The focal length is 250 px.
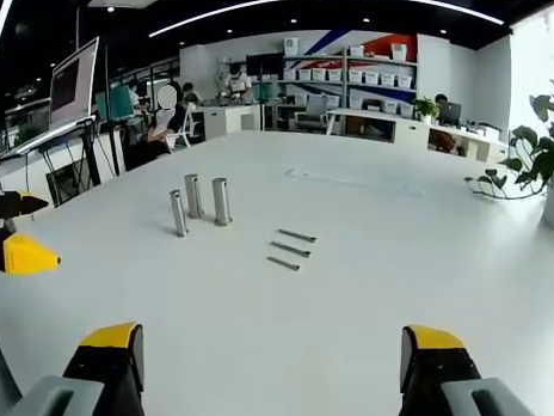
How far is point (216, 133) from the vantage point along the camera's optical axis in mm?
3399

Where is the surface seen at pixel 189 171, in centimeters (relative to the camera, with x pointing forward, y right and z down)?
(59.7, -21.6, -9.2)

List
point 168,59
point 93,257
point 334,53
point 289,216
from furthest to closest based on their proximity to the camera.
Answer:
point 168,59 > point 334,53 > point 289,216 > point 93,257

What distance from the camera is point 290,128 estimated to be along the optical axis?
496.1cm

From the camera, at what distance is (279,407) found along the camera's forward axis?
0.129 metres

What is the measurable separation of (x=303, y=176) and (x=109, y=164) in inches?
75.01

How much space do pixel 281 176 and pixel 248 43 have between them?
598.3 centimetres

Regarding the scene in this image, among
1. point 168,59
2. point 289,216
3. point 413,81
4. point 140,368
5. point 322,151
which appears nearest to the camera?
point 140,368

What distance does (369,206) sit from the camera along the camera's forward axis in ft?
1.341

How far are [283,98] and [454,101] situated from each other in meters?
3.658

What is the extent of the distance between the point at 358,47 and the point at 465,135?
9.975 feet

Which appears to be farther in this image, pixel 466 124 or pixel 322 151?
pixel 466 124

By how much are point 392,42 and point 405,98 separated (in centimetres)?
133.0

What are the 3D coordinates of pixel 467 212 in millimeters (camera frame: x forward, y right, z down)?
(395, 376, 4)

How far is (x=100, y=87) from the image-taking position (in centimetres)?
144.0

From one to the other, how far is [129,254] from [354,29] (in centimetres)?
595.0

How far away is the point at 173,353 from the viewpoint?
0.163 meters

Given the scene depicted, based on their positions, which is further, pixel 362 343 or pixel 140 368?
pixel 362 343

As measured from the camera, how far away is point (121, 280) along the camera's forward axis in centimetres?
23.6

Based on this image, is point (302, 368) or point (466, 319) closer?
point (302, 368)

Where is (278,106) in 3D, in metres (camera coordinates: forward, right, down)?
(5.176, 0.062, -2.178)

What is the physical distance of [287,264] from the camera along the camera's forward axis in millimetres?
273

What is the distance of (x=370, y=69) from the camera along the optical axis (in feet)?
14.074
